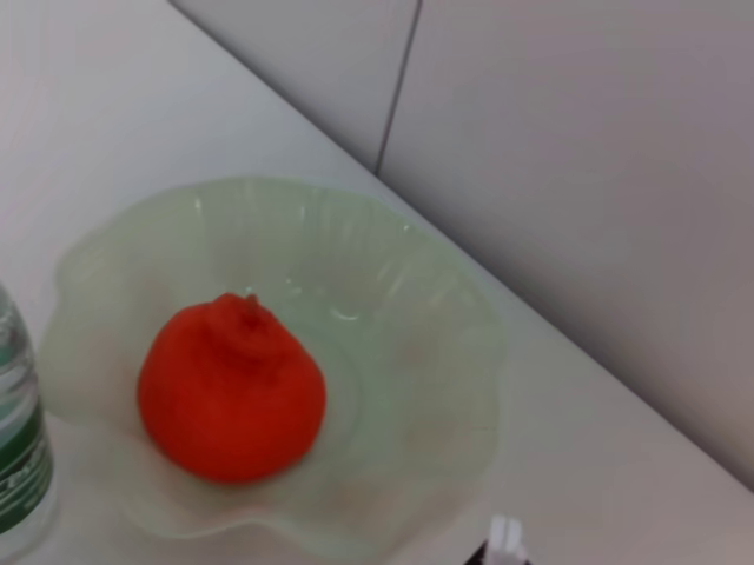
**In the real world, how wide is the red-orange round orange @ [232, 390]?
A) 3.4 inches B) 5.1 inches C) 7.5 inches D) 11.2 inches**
A)

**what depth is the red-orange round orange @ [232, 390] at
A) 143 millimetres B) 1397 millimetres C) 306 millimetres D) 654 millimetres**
C)

